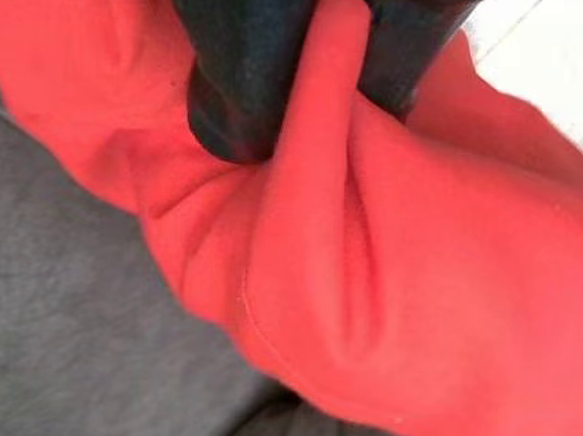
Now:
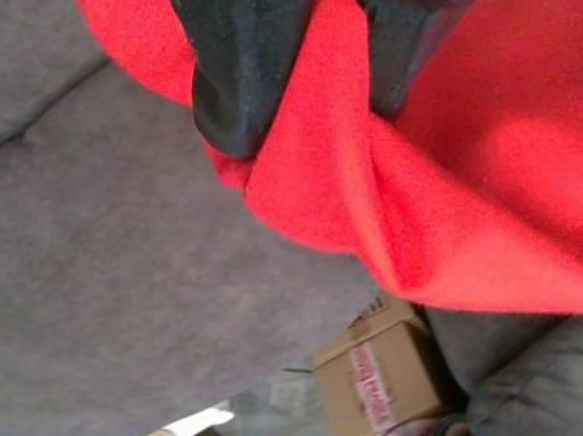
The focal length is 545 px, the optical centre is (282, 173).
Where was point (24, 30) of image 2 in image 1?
out of view
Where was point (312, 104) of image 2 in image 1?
moved
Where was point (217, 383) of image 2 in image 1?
out of view
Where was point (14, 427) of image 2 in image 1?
out of view
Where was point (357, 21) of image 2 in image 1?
moved
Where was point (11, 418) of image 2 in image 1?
out of view
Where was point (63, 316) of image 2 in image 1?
out of view
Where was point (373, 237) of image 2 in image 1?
moved
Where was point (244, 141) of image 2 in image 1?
on the gripper
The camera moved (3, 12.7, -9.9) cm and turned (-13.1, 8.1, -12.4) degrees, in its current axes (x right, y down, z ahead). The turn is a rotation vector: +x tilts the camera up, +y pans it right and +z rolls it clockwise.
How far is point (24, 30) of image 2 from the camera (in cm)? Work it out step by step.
In image 1: out of view, so can't triangulate
Estimated depth ≈ 33.8 cm
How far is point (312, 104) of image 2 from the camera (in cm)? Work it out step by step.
In image 1: it moved, so can't triangulate
Estimated depth ≈ 6.5 cm
